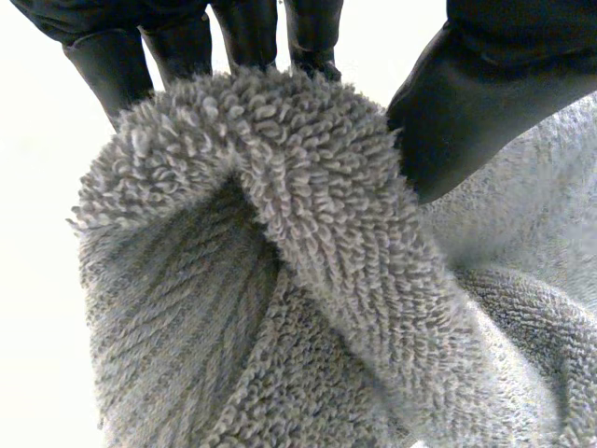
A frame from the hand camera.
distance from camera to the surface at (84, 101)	0.556 m
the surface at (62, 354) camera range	0.556 m
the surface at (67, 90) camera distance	0.546 m
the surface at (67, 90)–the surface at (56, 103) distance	0.026 m
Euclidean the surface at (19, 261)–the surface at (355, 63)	0.681 m
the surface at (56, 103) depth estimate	0.541 m
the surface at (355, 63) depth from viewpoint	0.739 m
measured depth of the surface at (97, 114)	0.565 m
